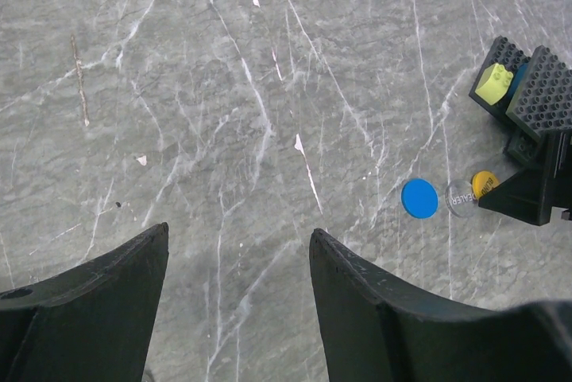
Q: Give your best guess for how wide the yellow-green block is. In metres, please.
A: 0.041
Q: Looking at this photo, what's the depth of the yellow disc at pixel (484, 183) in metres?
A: 0.452
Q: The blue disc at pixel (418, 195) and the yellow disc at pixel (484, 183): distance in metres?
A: 0.105
